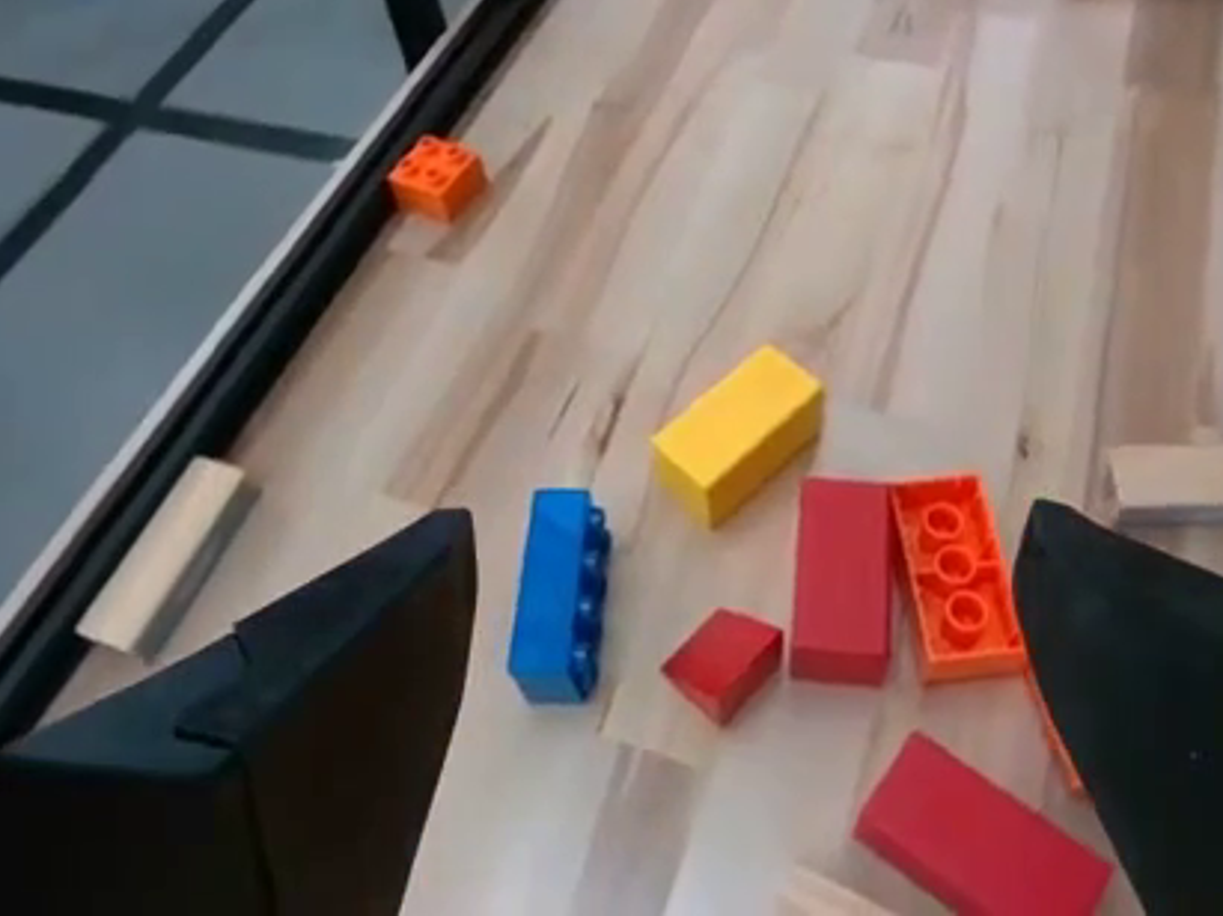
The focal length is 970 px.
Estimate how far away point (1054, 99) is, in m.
0.470
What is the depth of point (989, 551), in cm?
32.0
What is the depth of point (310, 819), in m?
0.068
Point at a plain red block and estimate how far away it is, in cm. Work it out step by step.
Location: (843, 533)
Endpoints: (837, 683), (852, 484)
Apparent size = √((852 - 837)² + (683 - 484)²) = 200 px
Physical size ≈ 6.4 cm
Distance = focal length × physical size / apparent size = 970 × 6.4 / 200 = 31.0 cm
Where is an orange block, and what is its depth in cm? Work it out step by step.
Location: (971, 637)
Endpoints: (943, 480), (975, 676)
Apparent size = √((975 - 943)² + (676 - 480)²) = 199 px
Physical size ≈ 6.7 cm
Distance = focal length × physical size / apparent size = 970 × 6.7 / 199 = 32.7 cm
